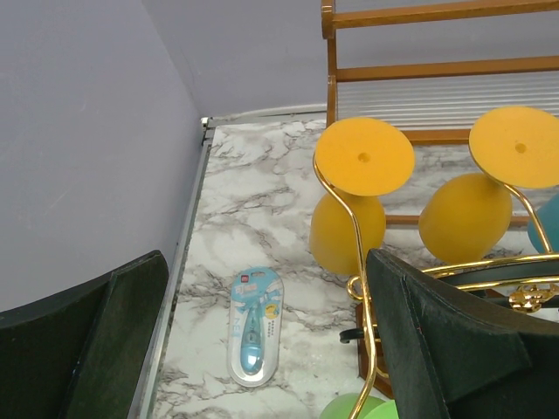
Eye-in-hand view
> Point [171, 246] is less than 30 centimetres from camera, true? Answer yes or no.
no
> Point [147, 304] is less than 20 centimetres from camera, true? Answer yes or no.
yes
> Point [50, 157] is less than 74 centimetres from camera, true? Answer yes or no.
yes
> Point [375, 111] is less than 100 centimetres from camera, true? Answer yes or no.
yes
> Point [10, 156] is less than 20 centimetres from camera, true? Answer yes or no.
no
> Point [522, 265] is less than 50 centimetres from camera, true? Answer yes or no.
yes
